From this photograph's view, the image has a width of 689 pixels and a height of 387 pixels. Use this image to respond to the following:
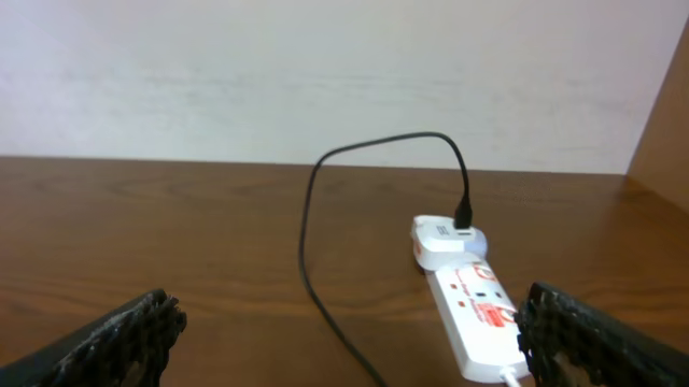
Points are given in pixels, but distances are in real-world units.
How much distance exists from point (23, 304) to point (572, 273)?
0.561 metres

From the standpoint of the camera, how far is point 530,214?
0.496m

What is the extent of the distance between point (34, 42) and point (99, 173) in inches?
8.60

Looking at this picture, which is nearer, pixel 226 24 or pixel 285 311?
pixel 285 311

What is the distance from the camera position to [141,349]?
0.083m

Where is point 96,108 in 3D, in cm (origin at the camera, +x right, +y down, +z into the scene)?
(-41.3, -14.1, 58.4)

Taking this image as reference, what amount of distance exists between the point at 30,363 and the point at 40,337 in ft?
1.077

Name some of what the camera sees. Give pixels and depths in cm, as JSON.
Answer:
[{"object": "socket", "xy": [474, 312], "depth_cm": 29.8}, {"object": "charger", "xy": [463, 215], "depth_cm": 35.0}]

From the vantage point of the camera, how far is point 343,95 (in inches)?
22.91

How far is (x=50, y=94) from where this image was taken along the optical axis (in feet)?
1.878

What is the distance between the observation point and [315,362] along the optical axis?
282 mm

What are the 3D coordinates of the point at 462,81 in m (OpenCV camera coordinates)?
(0.200, -0.183, 0.576)

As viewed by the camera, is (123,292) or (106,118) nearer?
(123,292)

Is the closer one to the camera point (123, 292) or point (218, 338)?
point (218, 338)

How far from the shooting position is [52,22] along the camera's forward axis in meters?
0.528

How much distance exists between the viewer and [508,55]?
0.559 metres

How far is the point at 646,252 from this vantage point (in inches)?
16.73

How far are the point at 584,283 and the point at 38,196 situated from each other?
727 mm
